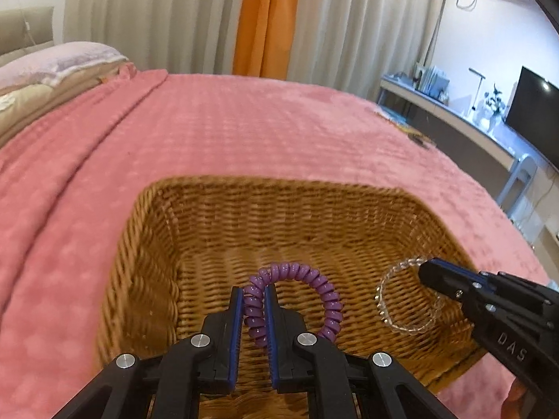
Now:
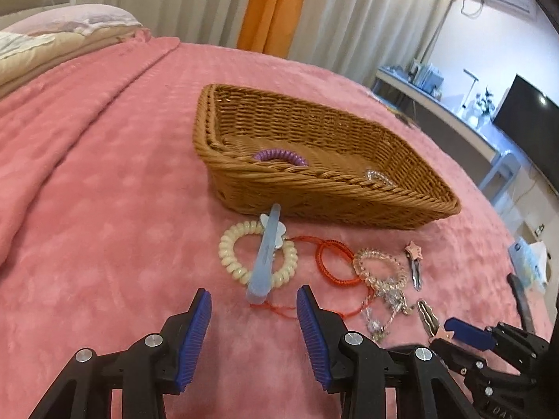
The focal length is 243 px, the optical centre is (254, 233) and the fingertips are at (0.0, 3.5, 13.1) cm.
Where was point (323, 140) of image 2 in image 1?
[324, 235]
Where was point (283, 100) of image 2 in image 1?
[261, 189]
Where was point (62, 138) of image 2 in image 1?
[3, 269]
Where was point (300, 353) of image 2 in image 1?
out of view
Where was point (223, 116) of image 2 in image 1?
[176, 227]
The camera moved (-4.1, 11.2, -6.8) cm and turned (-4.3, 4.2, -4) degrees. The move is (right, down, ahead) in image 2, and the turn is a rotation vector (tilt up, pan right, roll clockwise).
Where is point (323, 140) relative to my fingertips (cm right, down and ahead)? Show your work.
Match in image 1: (324, 235)
Lens distortion: too large to triangulate
Depth by eye ≈ 29.7 cm
Right of the camera ≈ 9.1 cm
Down from the camera ≈ -12.4 cm
Offset = (right, down, depth) - fingertips = (9.1, -12.4, 29.7) - (0.0, 3.5, 13.1) = (9.1, -15.9, 16.6) cm
Is that point where the fingertips would close? no
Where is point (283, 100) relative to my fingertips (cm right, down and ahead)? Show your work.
Match in image 1: (261, 189)
Lens distortion: too large to triangulate
Depth by eye ≈ 26.5 cm
Right of the camera ≈ 3.5 cm
Down from the camera ≈ -16.3 cm
Offset = (right, down, depth) - fingertips = (3.5, -16.3, 26.5) - (0.0, 3.5, 13.1) = (3.5, -19.8, 13.4) cm
Is that point where the fingertips would close? no
